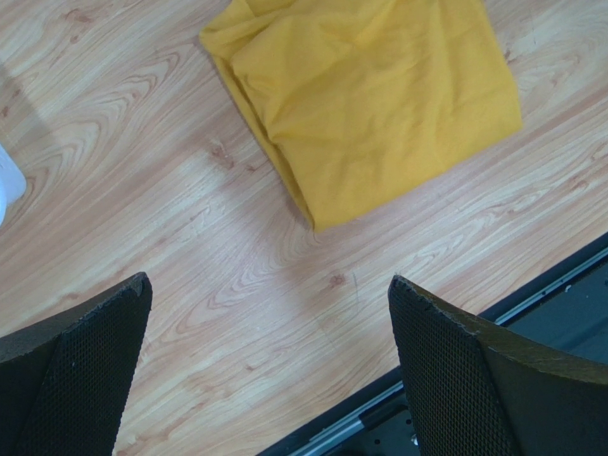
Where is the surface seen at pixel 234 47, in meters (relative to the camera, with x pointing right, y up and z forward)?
(-0.066, 0.168, 0.379)

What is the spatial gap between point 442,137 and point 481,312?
0.19 metres

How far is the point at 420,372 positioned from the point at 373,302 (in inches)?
12.44

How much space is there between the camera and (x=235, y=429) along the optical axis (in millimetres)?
438

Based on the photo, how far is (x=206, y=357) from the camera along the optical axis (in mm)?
423

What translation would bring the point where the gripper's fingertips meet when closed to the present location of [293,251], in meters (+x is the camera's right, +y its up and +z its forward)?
(0.002, -0.003, 0.265)

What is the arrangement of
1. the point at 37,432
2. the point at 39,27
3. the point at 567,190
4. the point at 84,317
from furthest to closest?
1. the point at 567,190
2. the point at 39,27
3. the point at 84,317
4. the point at 37,432

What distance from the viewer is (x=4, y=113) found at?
368mm

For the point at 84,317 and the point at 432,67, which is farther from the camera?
the point at 432,67

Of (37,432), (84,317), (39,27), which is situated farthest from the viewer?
(39,27)

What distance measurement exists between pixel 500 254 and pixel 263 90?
0.943 ft

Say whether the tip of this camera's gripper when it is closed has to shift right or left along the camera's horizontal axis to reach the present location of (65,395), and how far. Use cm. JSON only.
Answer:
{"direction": "left", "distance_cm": 3.8}

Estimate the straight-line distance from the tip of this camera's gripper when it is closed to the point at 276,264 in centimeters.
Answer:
26.7

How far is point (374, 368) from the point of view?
44.1 centimetres

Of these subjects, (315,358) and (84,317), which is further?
(315,358)

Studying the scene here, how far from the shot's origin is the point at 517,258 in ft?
1.43

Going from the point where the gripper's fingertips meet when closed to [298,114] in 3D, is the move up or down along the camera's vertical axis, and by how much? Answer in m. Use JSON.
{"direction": "up", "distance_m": 0.127}

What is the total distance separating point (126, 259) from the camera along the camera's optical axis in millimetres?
400

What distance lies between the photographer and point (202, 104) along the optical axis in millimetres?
384

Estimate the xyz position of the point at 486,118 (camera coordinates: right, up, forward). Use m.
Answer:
(0.173, 0.105, 0.408)

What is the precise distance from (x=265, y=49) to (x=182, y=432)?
1.325ft

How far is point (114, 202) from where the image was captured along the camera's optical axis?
0.39 m

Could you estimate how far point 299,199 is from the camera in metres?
0.41

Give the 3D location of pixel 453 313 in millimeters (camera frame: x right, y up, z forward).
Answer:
(39, -22, 110)

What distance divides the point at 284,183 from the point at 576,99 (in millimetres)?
292

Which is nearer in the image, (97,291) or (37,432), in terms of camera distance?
(37,432)

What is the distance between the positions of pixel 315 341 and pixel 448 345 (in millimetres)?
343
